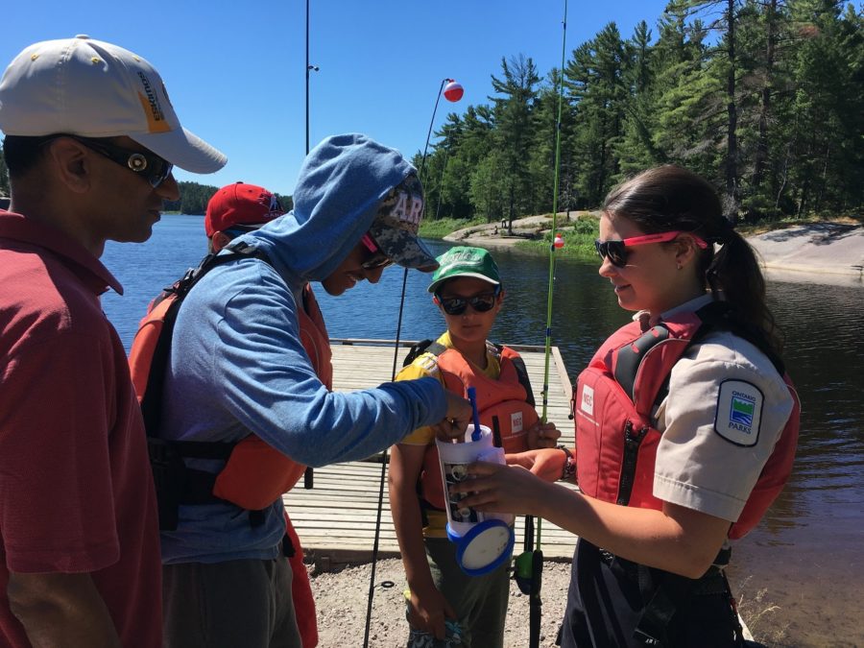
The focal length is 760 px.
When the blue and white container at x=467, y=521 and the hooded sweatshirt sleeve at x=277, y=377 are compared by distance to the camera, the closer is the hooded sweatshirt sleeve.
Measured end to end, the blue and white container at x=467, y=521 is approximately 1 ft.
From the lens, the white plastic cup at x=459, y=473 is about 5 ft away.
